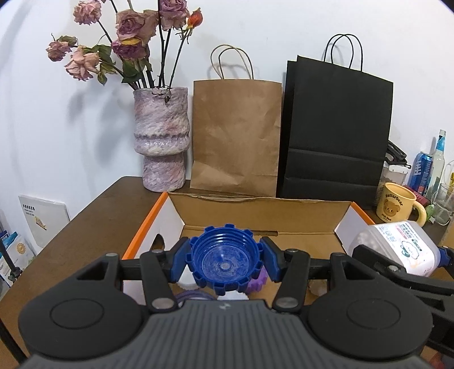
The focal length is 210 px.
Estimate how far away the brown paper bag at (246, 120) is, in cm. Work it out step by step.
Physical size ≈ 20.4 cm
Edges: (192, 118), (280, 122)
Apparent size = √((280 - 192)² + (122 - 118)²) = 88 px
Depth = focal length · physical size / apparent size = 210 · 20.4 / 88 = 48.7 cm
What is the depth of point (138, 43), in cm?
27.5
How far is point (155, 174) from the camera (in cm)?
46.6
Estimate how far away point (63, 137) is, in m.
0.56
